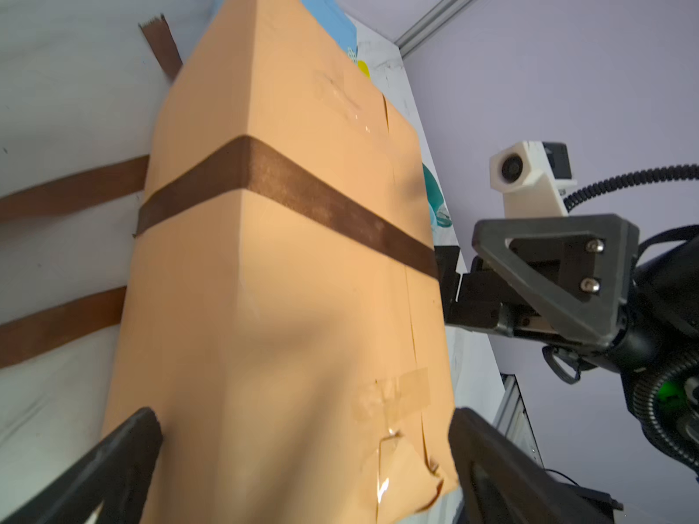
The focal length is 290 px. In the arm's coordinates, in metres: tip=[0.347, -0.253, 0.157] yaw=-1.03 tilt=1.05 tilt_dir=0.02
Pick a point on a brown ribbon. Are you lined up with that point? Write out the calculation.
Brown ribbon: pixel (8, 343)
Going straight down, the gripper lands at: (307, 424)
Gap right in the picture: about -0.085 m
Gap up in the picture: about 0.030 m
Picture right, in the arm's axes = (cos(yaw), sin(yaw)) = (cos(-1.03), sin(-1.03)) = (0.515, -0.857)
Picture up, in the arm's axes = (-sin(yaw), cos(yaw)) = (0.857, 0.515)
Move = gap right * picture right + gap up * picture up = -0.085 * (0.515, -0.857) + 0.030 * (0.857, 0.515) = (-0.018, 0.088) m
New position = tip + move = (0.347, -0.253) + (-0.018, 0.088) = (0.329, -0.165) m
Distance to move = sqrt((-0.018)^2 + 0.088^2) = 0.090 m
Lined up (within 0.02 m)? 0.090 >= 0.02, so no
